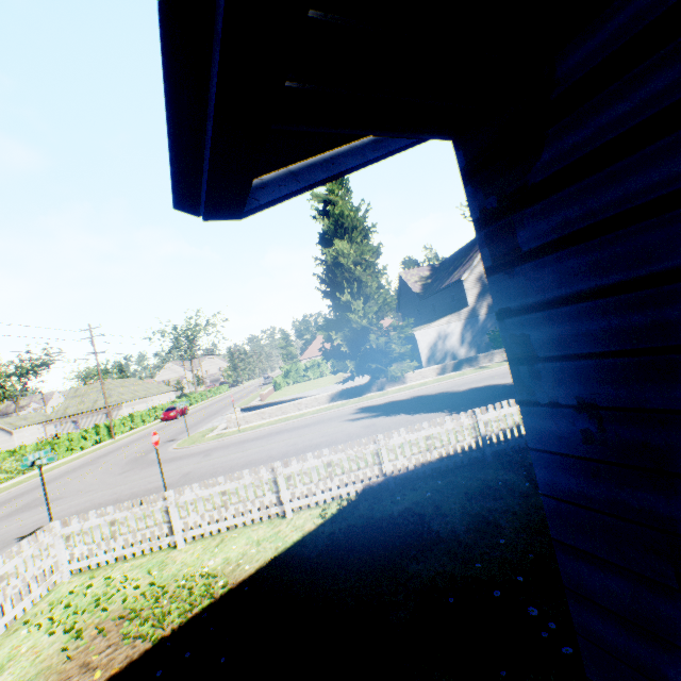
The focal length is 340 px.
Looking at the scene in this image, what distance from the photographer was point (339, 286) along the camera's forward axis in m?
24.1

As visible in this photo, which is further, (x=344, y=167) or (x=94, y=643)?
(x=94, y=643)

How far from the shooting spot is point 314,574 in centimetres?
566

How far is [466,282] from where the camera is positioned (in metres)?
28.3

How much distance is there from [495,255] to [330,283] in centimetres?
2292

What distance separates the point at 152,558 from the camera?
24.8 ft

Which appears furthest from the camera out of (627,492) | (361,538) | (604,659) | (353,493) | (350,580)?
(353,493)

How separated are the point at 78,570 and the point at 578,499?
10174 mm

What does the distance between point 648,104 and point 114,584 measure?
379 inches

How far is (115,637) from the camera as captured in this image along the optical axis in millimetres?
5270

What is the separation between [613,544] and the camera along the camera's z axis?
57.1 inches

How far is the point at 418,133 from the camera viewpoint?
163 centimetres

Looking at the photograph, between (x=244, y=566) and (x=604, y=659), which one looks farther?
(x=244, y=566)

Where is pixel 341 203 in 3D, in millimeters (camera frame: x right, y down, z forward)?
(38, -9694, 24141)

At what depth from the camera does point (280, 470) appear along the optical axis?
7945 mm

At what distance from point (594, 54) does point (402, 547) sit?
640 cm

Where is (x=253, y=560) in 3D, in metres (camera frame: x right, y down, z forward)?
(-1.66, 4.20, 6.50)

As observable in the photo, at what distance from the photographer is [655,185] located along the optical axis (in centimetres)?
110

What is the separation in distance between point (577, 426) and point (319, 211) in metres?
26.0

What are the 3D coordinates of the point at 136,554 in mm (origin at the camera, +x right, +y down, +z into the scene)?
(-4603, 4843, 7691)

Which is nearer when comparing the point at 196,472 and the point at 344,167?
the point at 344,167

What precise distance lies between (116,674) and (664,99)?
7441 mm

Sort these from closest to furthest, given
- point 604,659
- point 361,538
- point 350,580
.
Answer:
point 604,659
point 350,580
point 361,538
